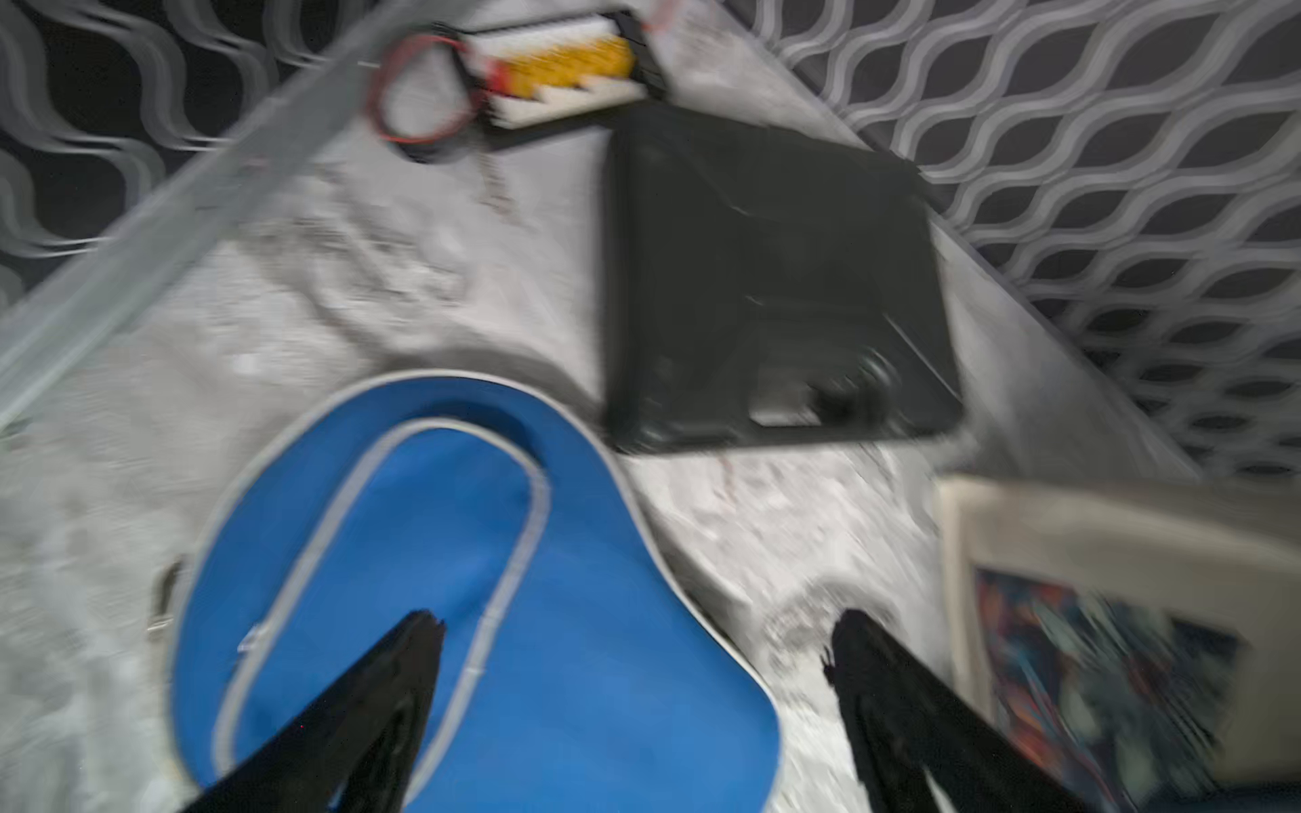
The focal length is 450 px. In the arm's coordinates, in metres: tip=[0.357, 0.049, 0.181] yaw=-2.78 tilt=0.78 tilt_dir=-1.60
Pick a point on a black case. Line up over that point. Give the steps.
Black case: pixel (774, 303)
Spot straight below the gripper: (546, 570)
Gap right in the image ~ 0.118 m
Gap up in the image ~ 0.131 m
Image right, in the arm's axes = (cos(yaw), sin(yaw)) = (cos(-2.78), sin(-2.78)) = (-0.935, -0.354)
Image up, in the arm's axes = (-sin(yaw), cos(yaw)) = (0.354, -0.935)
Move = gap right * image right + gap up * image up = 0.118 * (-0.935, -0.354) + 0.131 * (0.354, -0.935) = (-0.064, -0.164) m
Target = tip + move = (0.357, 0.049) + (-0.064, -0.164) = (0.293, -0.115) m
Length of the move = sqrt((-0.064)**2 + (-0.164)**2) = 0.176 m
Lined up to begin with (within 0.02 m)? 0.176 >= 0.02, so no
